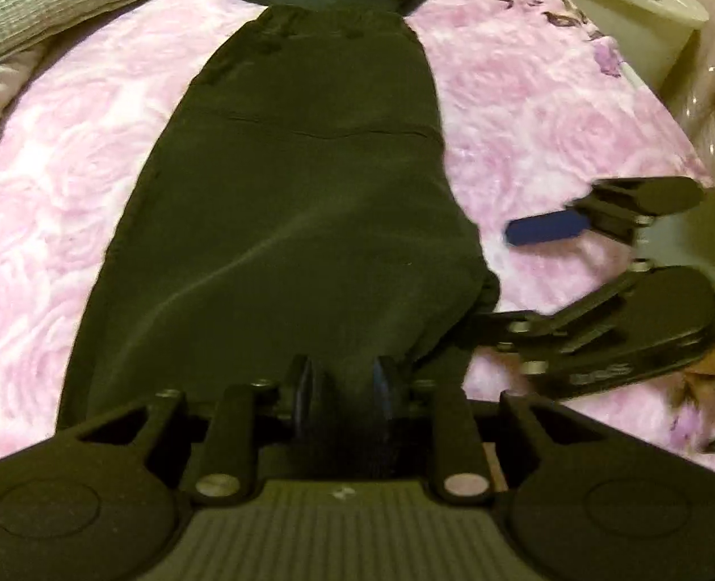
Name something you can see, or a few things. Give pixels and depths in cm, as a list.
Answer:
- pink floral bedspread (552, 100): 35.7 cm

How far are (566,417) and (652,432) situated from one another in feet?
0.636

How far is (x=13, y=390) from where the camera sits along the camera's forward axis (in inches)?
8.73

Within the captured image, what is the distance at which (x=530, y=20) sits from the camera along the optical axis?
446 millimetres

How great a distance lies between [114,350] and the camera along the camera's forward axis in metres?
0.224

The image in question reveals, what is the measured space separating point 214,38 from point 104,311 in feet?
1.196

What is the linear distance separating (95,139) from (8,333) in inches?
8.15

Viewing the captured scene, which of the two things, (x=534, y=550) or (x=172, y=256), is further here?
(x=172, y=256)

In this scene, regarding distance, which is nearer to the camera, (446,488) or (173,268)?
(446,488)

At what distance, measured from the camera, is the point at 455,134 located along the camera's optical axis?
12.90 inches

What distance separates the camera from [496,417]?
0.310 feet

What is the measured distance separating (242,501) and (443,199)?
9.40 inches

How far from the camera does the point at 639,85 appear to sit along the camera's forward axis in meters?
0.384

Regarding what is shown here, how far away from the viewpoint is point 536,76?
0.376m

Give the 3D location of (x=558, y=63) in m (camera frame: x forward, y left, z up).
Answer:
(0.392, -0.227, 0.252)

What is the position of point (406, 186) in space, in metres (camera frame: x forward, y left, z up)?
(0.268, -0.031, 0.066)

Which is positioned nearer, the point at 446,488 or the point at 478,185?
the point at 446,488

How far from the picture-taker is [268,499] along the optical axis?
0.062 meters
